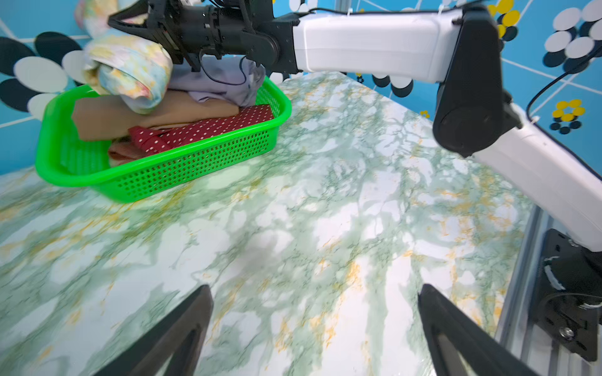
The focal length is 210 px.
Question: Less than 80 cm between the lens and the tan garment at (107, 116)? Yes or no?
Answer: Yes.

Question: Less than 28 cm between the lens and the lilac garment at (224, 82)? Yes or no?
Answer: No.

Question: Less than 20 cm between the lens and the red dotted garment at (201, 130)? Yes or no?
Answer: No.

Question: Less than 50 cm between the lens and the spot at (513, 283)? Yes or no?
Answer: Yes.

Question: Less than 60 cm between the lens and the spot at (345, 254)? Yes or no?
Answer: Yes.

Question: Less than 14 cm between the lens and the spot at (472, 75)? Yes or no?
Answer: No.

